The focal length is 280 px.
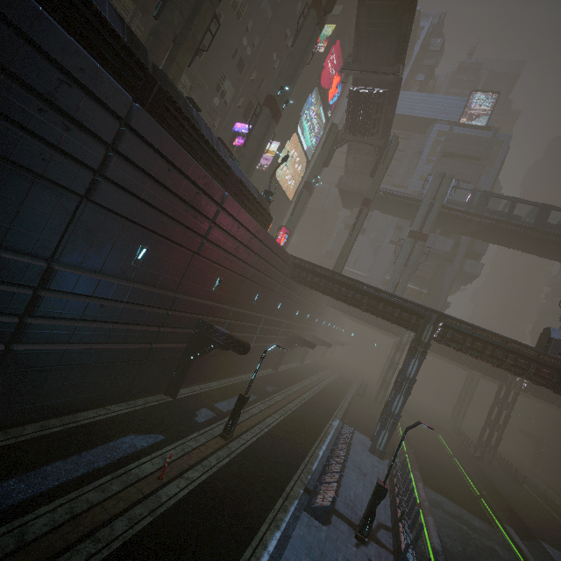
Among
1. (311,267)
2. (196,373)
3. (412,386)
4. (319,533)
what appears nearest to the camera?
(319,533)

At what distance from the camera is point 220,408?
58.9 ft

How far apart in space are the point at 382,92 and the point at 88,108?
1148 inches

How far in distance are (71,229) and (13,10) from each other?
534cm

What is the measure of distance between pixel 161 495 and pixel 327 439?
13.9m

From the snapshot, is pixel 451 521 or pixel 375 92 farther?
pixel 375 92

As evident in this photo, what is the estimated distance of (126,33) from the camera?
9078 mm

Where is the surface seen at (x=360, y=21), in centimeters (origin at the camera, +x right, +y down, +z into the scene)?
(735, -2372, 2569)

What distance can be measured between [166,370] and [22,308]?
891 centimetres

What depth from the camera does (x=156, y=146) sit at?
10461 mm

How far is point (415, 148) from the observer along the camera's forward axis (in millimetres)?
53781

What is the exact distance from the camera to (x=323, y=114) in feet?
139

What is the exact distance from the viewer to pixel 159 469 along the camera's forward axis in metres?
11.0

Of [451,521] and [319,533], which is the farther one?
[451,521]

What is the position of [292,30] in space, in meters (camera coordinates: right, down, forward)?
(1.23, -25.92, 29.05)

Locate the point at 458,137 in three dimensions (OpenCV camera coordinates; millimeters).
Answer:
(30465, -24477, 47906)

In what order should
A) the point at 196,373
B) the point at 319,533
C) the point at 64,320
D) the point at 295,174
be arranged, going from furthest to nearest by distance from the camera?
the point at 295,174 → the point at 196,373 → the point at 319,533 → the point at 64,320

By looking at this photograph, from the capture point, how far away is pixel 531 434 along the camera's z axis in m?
47.2

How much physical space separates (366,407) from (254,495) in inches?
1097

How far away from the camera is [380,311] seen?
23812 mm

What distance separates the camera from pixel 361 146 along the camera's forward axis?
34938 millimetres

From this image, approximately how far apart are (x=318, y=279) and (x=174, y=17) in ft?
63.7
